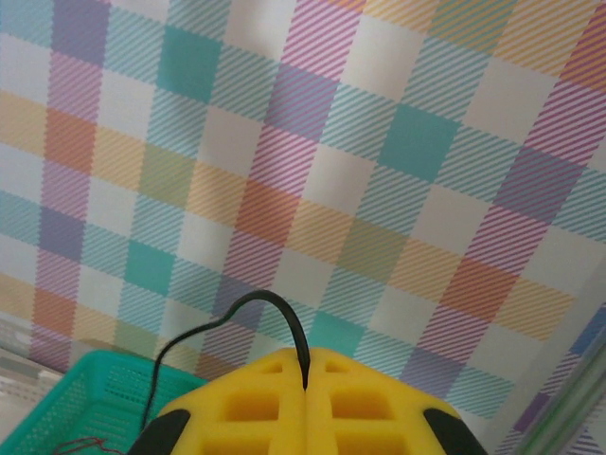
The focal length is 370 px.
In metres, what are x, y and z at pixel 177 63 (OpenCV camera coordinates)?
(-0.178, -0.244, 0.544)

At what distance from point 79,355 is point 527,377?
2.757 feet

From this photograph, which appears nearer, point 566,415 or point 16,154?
point 566,415

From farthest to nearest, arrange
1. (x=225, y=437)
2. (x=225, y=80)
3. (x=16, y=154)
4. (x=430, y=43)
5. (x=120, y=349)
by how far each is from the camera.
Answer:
1. (x=120, y=349)
2. (x=16, y=154)
3. (x=225, y=80)
4. (x=430, y=43)
5. (x=225, y=437)

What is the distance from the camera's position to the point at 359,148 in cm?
53.9

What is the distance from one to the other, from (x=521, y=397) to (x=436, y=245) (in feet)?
1.021

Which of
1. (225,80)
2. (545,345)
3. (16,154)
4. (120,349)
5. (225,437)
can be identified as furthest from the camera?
(120,349)

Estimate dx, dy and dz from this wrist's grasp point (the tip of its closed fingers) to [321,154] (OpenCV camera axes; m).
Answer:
(0.032, -0.145, 0.457)

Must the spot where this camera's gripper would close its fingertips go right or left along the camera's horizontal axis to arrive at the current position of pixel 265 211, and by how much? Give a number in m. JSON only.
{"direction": "left", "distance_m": 0.054}

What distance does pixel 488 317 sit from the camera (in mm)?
586

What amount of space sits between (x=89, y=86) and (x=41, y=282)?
0.392 metres

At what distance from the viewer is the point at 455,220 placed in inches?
21.56

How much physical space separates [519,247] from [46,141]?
0.771 m

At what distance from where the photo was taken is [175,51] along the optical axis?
0.539 meters

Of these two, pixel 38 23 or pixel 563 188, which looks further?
pixel 38 23

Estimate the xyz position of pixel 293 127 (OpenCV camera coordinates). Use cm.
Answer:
(-0.8, -14.8, 54.5)

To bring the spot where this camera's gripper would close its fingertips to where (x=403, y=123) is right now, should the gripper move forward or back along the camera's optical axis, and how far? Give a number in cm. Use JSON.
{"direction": "forward", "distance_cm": 42.5}

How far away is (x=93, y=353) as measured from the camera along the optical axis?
686 millimetres

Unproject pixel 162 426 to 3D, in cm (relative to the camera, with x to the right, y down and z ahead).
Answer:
(-2.4, 3.5, 6.6)

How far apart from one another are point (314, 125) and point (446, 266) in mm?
293

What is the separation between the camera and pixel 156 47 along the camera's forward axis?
0.542 metres

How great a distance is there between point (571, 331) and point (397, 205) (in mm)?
337

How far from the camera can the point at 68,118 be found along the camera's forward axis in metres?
0.598

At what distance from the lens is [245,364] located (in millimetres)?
692

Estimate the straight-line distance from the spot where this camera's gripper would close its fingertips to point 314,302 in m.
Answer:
0.544

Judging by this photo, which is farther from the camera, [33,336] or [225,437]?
[33,336]

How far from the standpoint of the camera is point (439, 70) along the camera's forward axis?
491 mm
